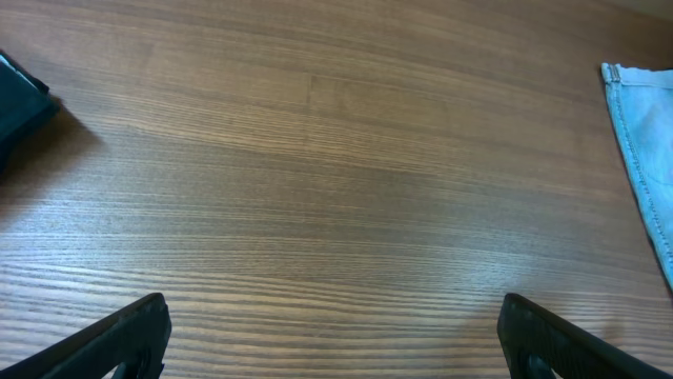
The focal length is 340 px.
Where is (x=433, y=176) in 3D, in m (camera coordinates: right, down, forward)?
(0.106, -0.015, 0.376)

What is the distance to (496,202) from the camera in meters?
0.387

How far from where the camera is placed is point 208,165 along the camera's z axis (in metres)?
0.313

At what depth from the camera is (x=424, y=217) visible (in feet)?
1.165

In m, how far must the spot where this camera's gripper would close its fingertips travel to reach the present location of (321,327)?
0.215

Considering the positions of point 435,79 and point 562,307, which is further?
point 435,79

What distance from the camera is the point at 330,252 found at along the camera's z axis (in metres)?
0.317

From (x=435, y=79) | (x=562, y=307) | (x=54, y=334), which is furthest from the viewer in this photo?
(x=435, y=79)

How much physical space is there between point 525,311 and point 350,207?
256 mm

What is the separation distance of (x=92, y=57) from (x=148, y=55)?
48 millimetres

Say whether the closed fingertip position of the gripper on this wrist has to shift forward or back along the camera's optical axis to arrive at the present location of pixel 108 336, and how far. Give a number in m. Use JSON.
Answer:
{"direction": "back", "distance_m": 0.024}

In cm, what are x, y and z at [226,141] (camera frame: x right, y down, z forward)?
(-10.5, -4.6, 32.5)

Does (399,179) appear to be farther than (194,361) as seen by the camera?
Yes

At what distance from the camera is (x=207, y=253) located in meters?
0.288

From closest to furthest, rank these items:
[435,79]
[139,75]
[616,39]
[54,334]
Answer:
[54,334] → [139,75] → [435,79] → [616,39]

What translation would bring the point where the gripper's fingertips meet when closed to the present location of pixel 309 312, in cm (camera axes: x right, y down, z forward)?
(-2.3, 7.1, 19.9)

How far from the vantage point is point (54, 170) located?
0.277 meters

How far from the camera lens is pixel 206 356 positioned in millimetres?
263

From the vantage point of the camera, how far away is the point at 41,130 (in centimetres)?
28.4

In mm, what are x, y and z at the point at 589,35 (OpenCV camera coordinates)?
(410, -252, 549)

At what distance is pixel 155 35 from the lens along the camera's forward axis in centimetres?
34.3

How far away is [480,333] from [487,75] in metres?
0.322

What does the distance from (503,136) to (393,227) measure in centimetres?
20.0

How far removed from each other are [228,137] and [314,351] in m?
0.208

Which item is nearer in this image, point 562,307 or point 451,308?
point 451,308

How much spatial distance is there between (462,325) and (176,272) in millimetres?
264

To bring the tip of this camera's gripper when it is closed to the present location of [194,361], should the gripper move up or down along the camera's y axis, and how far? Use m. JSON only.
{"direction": "down", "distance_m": 0.097}
